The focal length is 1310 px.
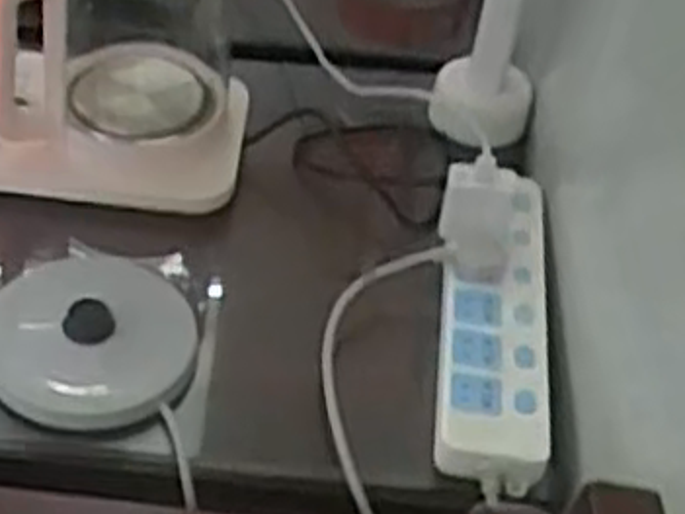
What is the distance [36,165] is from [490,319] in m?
0.37

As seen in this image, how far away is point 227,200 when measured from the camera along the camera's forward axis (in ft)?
3.35

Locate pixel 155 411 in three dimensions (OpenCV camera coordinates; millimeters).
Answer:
(-127, 105, 887)

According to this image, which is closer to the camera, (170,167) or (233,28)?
(170,167)

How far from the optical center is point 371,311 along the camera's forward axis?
103.3 centimetres

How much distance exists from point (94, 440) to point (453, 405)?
0.806ft

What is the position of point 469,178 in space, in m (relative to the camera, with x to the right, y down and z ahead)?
(0.094, -0.059, 1.005)

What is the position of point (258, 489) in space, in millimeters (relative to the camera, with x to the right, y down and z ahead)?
(-55, 151, 854)

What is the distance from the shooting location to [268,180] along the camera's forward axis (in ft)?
3.73

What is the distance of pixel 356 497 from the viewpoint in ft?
2.87

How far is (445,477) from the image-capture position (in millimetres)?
875

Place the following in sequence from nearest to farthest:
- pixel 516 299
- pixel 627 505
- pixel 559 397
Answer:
pixel 627 505, pixel 559 397, pixel 516 299

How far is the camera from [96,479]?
849 millimetres

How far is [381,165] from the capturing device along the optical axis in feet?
3.69

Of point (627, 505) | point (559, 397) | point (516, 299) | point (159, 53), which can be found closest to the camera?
point (627, 505)

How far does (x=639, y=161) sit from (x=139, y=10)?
1.412ft

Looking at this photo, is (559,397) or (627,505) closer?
(627,505)

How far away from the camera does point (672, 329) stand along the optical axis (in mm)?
1028

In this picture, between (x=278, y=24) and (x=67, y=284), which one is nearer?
(x=67, y=284)

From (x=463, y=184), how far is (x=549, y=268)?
10.3 cm

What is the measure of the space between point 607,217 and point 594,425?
0.16m

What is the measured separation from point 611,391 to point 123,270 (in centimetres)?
38.6

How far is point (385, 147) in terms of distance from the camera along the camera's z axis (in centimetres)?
112.7
